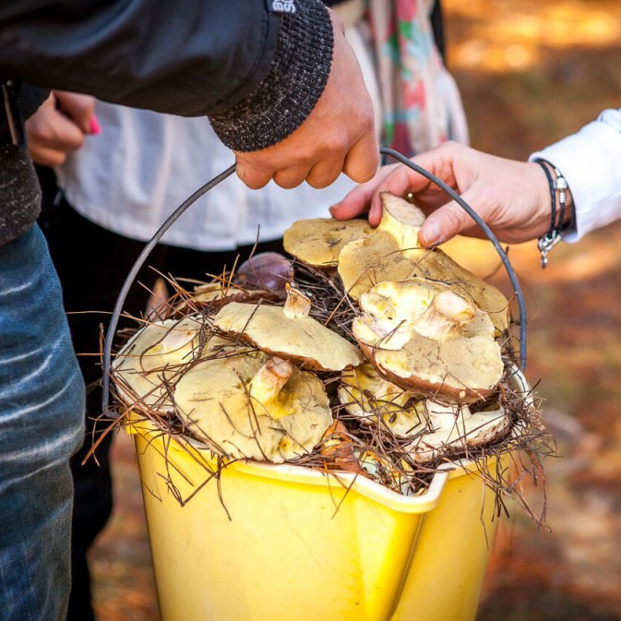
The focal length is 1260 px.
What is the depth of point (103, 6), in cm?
72.0
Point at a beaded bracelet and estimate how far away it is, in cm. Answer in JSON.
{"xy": [554, 211], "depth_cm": 105.0}
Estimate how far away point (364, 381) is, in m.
0.875
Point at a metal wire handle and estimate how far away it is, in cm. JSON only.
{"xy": [217, 181], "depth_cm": 89.2}
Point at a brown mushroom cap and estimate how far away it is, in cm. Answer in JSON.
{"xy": [412, 261], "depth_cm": 93.8}
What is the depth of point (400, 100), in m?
1.198
